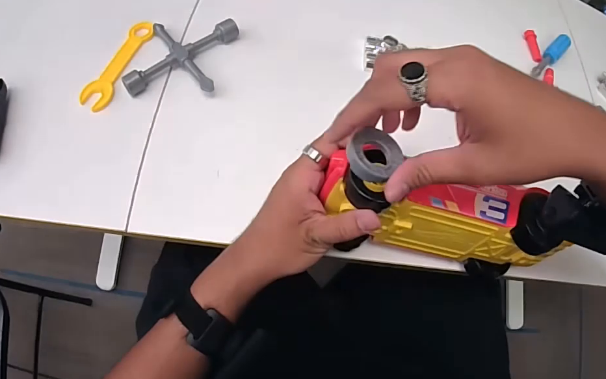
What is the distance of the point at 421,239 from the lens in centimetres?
33.1

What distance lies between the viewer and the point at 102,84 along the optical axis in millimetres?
410

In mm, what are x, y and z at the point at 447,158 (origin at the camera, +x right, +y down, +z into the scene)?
(82, -19, 219)

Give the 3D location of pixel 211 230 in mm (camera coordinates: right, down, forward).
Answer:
(-86, 37, 369)

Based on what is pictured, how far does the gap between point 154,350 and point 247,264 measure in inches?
4.09

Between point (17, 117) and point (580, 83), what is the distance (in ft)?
2.595

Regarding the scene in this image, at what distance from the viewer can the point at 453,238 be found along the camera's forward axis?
32.0 centimetres

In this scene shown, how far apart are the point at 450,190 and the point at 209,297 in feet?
0.668

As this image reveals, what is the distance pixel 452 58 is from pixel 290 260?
0.189m

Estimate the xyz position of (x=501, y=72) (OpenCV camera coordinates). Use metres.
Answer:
(0.103, -0.066, 0.187)

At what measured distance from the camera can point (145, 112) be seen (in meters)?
0.408

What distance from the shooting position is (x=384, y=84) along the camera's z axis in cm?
20.9

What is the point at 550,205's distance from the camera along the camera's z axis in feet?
0.802

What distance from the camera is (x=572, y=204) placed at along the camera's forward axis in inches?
9.17

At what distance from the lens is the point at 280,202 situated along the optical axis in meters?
0.310

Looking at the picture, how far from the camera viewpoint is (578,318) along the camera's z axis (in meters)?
1.136
